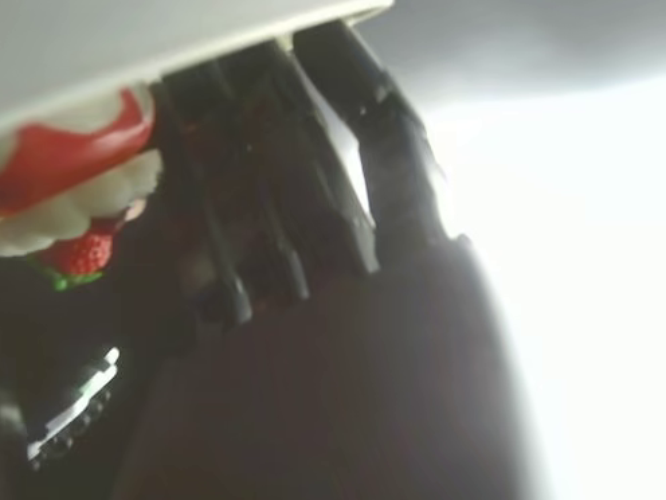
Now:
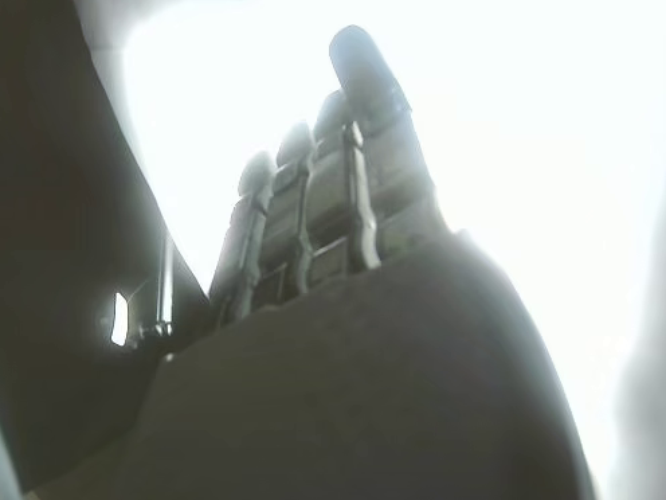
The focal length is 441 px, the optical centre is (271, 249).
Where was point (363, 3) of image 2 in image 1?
out of view
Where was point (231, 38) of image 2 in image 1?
[538, 147]
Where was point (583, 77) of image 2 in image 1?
out of view
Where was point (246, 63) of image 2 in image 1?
[564, 187]
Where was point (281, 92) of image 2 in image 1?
[642, 239]
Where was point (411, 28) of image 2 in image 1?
out of view
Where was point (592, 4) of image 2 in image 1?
out of view
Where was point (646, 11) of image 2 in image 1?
out of view
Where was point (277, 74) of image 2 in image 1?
[639, 213]
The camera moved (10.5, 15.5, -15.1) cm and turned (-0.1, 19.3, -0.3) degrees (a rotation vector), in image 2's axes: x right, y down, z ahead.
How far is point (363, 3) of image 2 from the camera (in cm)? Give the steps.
Same point in image 1: out of view, so can't triangulate
Depth by eye: about 35.9 cm
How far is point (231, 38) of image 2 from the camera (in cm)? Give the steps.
Same point in image 1: (538, 147)
Lens distortion: small
With the camera's turn undone = (538, 147) rotated by (0.1, -19.3, 0.3) degrees = (364, 160)
Disparity in x = 364 - 231 = 133 px
Pixels from centre = 364 - 271 = 93 px
Depth = (focal length * move right - pixels from centre * move ahead) / disparity = (441 * 10.5 - 93 * (-15.1)) / 133 = (4630.5 - (-1404.3)) / 133 = 6034.8 / 133 = 45.4 cm
